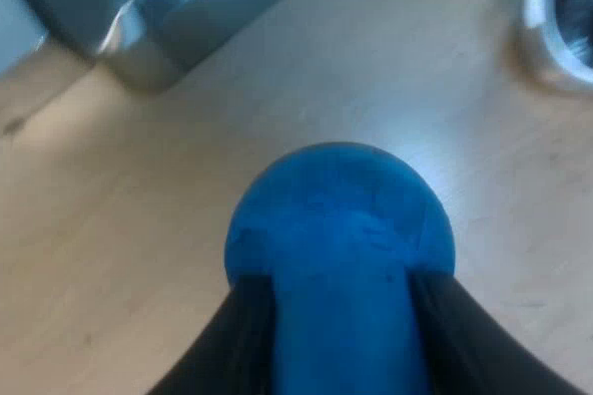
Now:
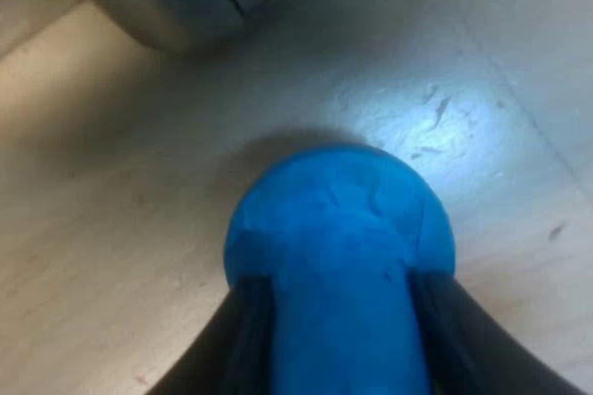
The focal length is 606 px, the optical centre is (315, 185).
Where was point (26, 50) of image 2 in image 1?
[58, 98]
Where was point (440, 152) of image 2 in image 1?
hidden
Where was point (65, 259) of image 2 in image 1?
[81, 226]
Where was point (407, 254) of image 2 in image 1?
moved
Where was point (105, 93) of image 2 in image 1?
[106, 122]
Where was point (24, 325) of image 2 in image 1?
[54, 271]
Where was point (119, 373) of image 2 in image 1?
[116, 300]
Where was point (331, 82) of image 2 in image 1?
[244, 109]
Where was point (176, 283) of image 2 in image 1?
[152, 239]
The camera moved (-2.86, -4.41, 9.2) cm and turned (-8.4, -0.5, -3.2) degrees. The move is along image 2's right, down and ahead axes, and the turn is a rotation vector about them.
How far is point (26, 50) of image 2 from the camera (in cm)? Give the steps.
In image 1: (58, 98)
Lens distortion: small
Without the rotation = (58, 98) rotated by (8.4, 0.5, 3.2) degrees = (63, -10)
Parallax in y = -10 - 50 = -60 px
Pixels from centre = -10 - 185 = -195 px
Depth = (focal length · move down - pixels from centre · move ahead) / parallax = (606 · (-4.41) - (-195) · 9.2) / (-60) = (-2672.46 - (-1794)) / (-60) = -878.46 / (-60) = 14.6 cm
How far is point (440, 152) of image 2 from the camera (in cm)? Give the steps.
In image 1: hidden, so can't triangulate
Depth by eye ≈ 15.8 cm
